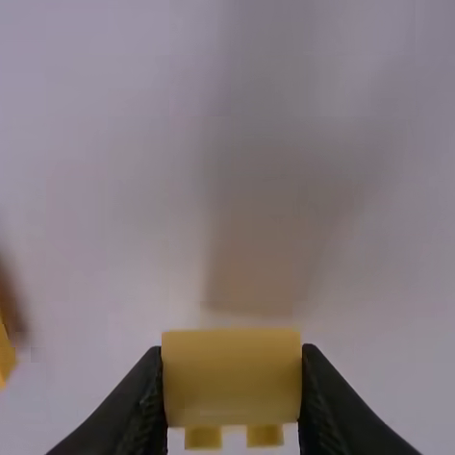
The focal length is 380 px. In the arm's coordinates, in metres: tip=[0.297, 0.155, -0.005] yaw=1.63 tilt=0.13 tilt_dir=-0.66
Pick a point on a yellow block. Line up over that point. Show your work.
Yellow block: pixel (231, 373)
Spot straight below the gripper: (234, 366)
Offset right in the image ≈ -0.001 m
Offset up in the image ≈ 0.007 m
Image right, in the arm's axes = (cos(yaw), sin(yaw)) = (cos(1.63), sin(1.63)) = (-0.059, 0.998)
Image up, in the arm's axes = (-sin(yaw), cos(yaw)) = (-0.998, -0.059)
Move = offset right · image right + offset up · image up = -0.001 · (-0.059, 0.998) + 0.007 · (-0.998, -0.059) = (-0.007, -0.001) m
Goal = tip + move = (0.297, 0.155) + (-0.007, -0.001) = (0.290, 0.154) m
Distance to move = √((-0.007)² + (-0.001)²) = 0.007 m
Lined up before the move (within 0.02 m)? 0.007 < 0.02, so yes
